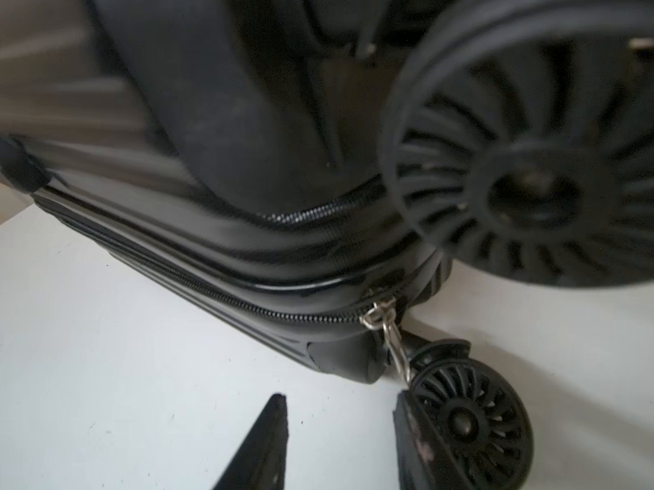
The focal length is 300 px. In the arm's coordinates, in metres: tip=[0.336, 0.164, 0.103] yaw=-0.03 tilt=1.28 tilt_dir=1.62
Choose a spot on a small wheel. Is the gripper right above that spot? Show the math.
Small wheel: pixel (473, 423)
Going straight down, the gripper lands at: (373, 478)
Offset right in the picture ≈ 0.050 m
Offset up in the picture ≈ 0.010 m
Picture right, in the arm's axes = (cos(yaw), sin(yaw)) = (cos(-0.03), sin(-0.03)) = (1.000, -0.030)
Picture up, in the arm's axes = (-sin(yaw), cos(yaw)) = (0.030, 1.000)
Move = offset right × picture right + offset up × picture up = 0.050 × (1.000, -0.030) + 0.010 × (0.030, 1.000) = (0.050, 0.009) m
Target = tip + move = (0.336, 0.164) + (0.050, 0.009) = (0.386, 0.173) m
Distance to move = √(0.050² + 0.009²) = 0.051 m
Lined up (within 0.02 m)? 0.051 ≥ 0.02, so no
